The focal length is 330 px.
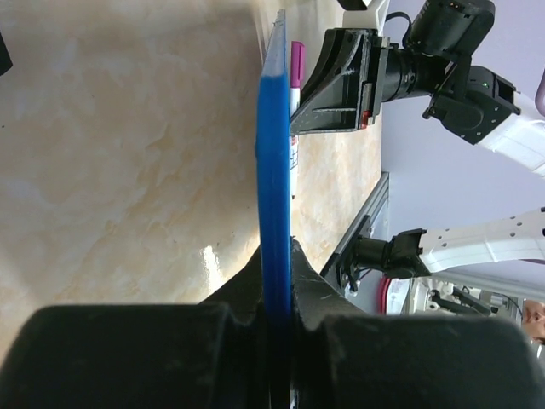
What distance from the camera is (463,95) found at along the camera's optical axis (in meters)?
0.364

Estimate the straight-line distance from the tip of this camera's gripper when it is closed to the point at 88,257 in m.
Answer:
0.126

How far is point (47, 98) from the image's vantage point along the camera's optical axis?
0.552 ft

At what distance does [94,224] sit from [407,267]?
0.552 m

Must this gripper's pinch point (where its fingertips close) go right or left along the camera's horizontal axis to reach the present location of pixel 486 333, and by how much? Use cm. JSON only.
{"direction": "right", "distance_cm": 2.0}

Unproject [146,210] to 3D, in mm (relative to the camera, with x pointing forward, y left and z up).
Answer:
(231, 91, -3)

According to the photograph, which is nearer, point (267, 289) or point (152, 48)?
point (267, 289)

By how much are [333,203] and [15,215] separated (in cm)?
46.3

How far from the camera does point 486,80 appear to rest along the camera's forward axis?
37.8 centimetres

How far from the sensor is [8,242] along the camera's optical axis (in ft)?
0.532

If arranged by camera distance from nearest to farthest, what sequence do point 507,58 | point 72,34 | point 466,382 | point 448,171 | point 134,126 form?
1. point 466,382
2. point 72,34
3. point 134,126
4. point 507,58
5. point 448,171

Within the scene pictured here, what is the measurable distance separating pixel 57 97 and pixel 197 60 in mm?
112

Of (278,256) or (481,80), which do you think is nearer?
(278,256)

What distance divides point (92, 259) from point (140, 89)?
4.37 inches

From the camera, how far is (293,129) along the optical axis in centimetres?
34.8

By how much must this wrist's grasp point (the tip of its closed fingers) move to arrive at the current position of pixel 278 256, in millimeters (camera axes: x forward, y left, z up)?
(-82, 1, 9)

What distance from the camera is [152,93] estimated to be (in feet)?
0.732

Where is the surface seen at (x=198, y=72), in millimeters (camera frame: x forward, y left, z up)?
(257, 60, 103)

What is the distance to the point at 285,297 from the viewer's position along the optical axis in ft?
0.237

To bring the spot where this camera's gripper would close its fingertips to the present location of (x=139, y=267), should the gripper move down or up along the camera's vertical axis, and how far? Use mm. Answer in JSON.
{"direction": "down", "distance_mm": 25}

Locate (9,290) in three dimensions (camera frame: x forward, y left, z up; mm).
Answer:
(165, 134, -43)

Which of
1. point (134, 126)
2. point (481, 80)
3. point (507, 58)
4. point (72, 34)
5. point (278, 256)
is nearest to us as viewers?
point (278, 256)

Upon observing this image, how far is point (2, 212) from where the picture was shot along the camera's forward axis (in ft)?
0.519

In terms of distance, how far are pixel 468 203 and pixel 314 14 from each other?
0.664 meters

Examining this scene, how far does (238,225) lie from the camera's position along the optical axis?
331mm

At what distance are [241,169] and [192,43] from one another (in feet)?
0.388

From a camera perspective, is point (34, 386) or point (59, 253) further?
point (59, 253)
